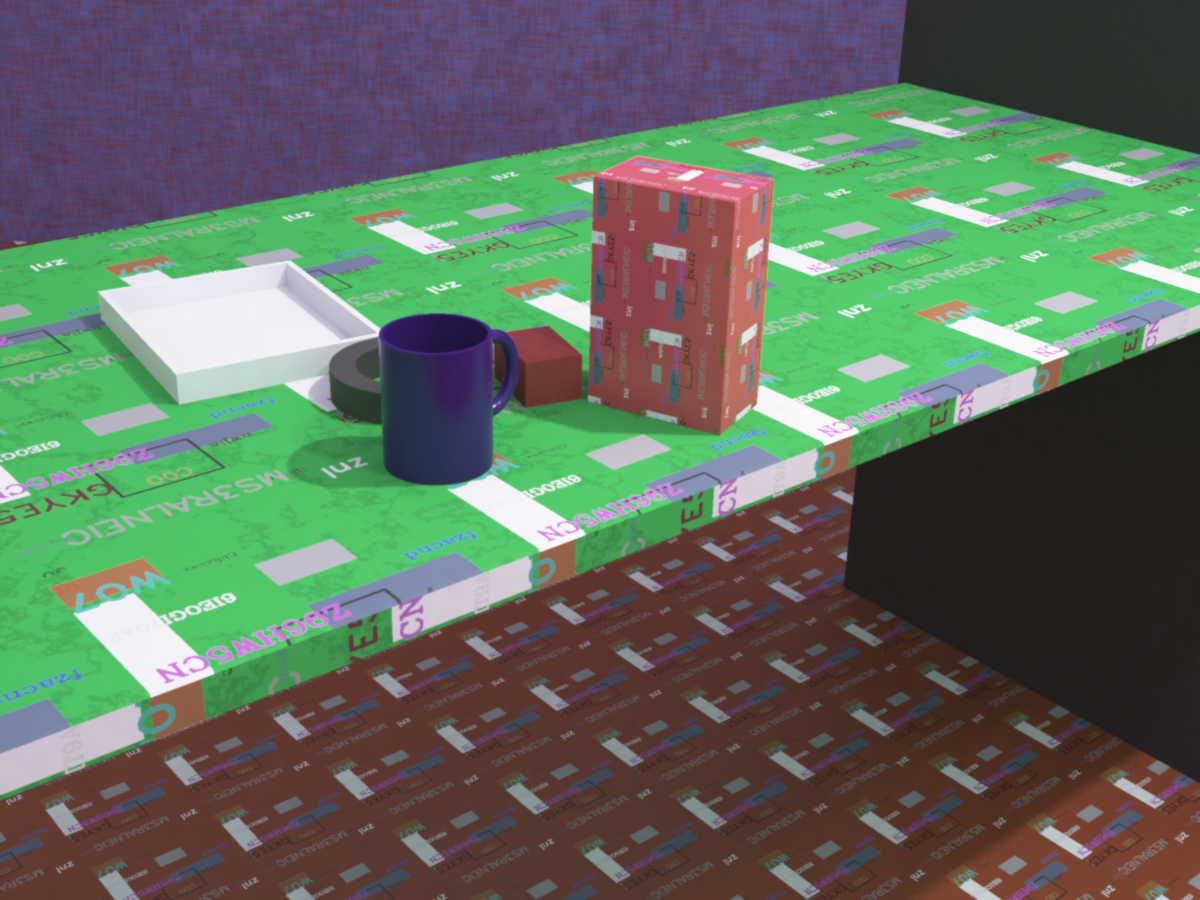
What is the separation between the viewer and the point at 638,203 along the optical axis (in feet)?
3.443

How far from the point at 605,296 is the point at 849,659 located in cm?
131.9

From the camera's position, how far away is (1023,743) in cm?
211.4

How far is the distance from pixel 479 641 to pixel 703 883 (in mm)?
596

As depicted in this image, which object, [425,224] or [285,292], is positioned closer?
[285,292]

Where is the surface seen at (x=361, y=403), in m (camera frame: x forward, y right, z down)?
(1.088, -0.166, -0.032)

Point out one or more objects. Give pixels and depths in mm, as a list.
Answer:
- tray (233, 329): 1235 mm
- box (678, 291): 1059 mm

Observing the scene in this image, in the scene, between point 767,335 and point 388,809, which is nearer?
point 767,335

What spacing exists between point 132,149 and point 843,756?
8.342ft

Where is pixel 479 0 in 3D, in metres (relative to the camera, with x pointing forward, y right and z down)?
(3.678, -0.284, -1.061)

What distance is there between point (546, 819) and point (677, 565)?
0.669 metres

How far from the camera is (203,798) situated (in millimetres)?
1965

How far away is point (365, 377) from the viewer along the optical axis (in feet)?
3.617

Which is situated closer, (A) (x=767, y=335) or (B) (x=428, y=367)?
(B) (x=428, y=367)

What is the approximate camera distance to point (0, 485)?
99.2 centimetres

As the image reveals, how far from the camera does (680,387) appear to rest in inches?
42.81

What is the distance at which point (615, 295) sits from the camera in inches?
42.76

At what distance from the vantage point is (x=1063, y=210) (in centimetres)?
159.8
